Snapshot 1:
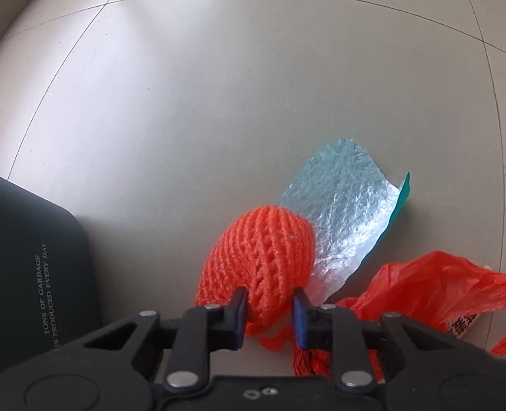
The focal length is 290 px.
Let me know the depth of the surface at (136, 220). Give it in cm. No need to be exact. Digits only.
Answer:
24
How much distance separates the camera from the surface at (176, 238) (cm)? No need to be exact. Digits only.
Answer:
23
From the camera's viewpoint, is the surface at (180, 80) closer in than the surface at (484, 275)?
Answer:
No.
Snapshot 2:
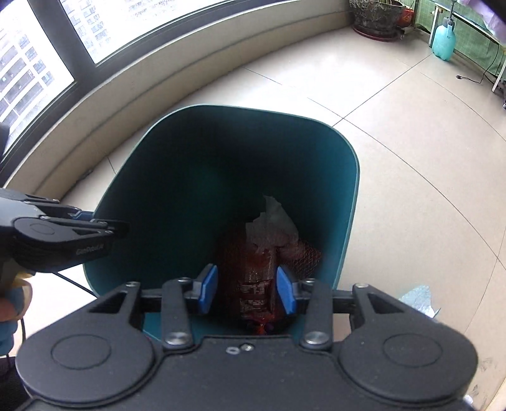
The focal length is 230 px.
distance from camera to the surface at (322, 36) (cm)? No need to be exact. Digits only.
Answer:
89
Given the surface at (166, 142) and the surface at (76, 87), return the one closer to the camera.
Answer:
surface at (166, 142)
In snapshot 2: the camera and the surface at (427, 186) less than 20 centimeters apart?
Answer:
No.
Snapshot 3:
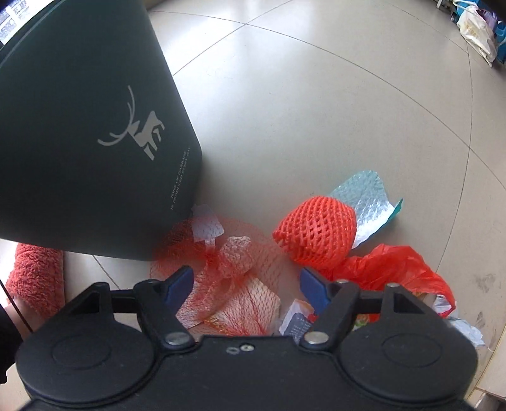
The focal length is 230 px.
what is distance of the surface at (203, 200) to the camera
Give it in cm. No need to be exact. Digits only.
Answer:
26
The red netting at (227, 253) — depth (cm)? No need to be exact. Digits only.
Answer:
24
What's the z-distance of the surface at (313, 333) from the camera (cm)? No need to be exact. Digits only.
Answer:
6
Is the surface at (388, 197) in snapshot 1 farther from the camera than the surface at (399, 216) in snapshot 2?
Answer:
No.
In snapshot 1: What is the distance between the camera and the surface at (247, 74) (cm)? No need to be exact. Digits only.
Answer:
26
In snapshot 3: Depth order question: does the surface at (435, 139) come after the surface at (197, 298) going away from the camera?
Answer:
Yes.
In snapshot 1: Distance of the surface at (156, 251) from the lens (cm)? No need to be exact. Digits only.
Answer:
23
